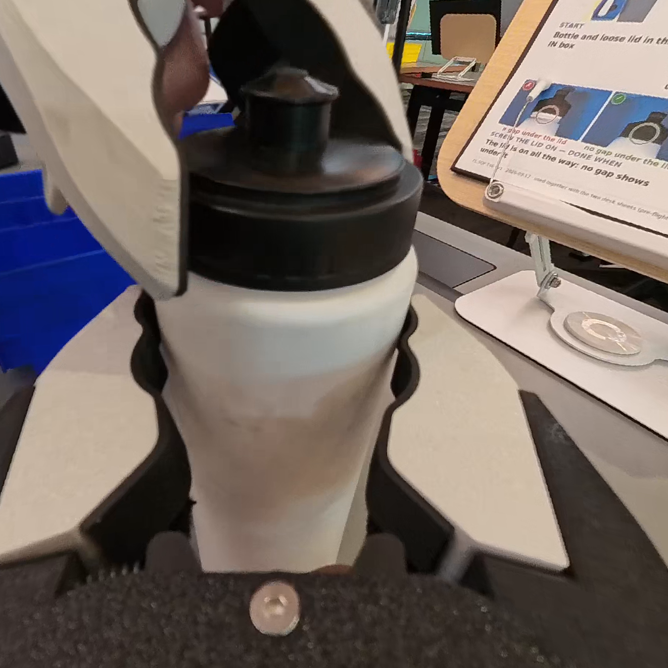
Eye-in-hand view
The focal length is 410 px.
distance from the surface at (266, 129) to the surface at (553, 311) is roughly 43.9 cm
The distance from the camera to the surface at (242, 310) is 8.4 cm.
From the camera's viewpoint, the closer of the surface at (224, 511) and the surface at (553, 311) is the surface at (224, 511).
A string stretched from the surface at (224, 511) to the surface at (242, 310) would measure 8.1 cm.
